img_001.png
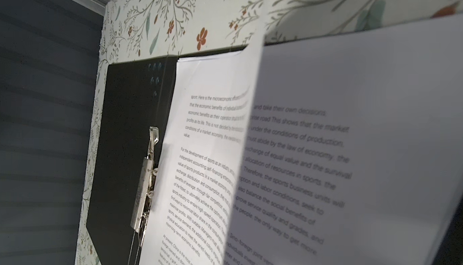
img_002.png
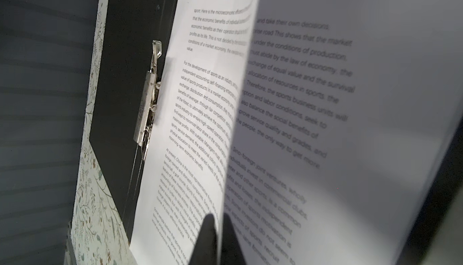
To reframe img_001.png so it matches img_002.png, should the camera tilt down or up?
down
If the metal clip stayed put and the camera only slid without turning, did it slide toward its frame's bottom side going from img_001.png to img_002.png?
yes
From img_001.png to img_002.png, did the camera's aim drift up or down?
down
